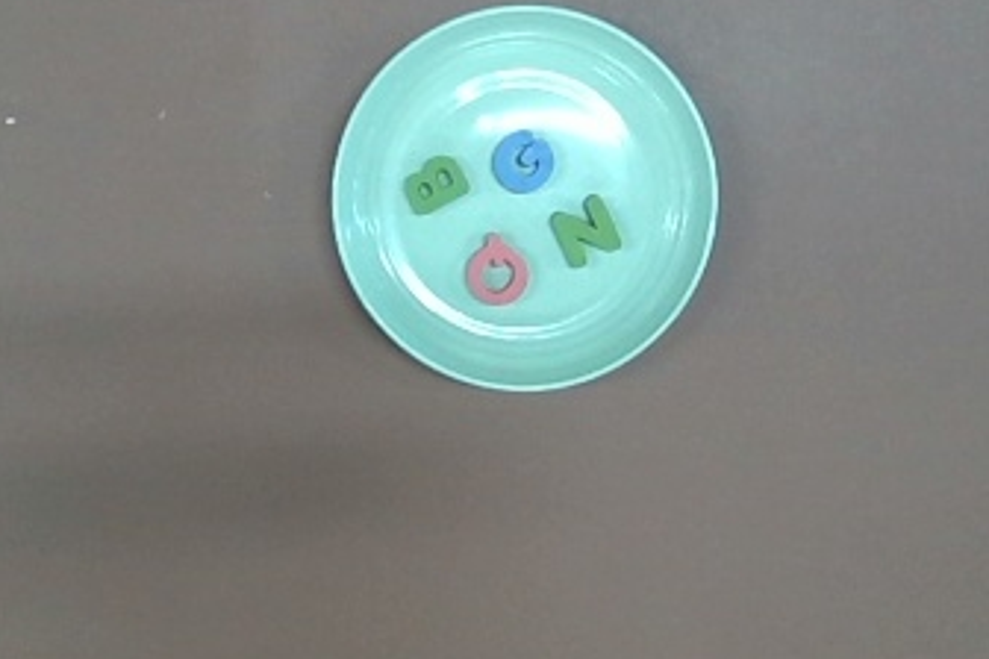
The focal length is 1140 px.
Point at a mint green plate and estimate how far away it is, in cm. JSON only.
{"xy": [516, 69], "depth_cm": 59.6}
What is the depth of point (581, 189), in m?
0.60
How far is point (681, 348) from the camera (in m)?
0.62
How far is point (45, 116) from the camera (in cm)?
60.7
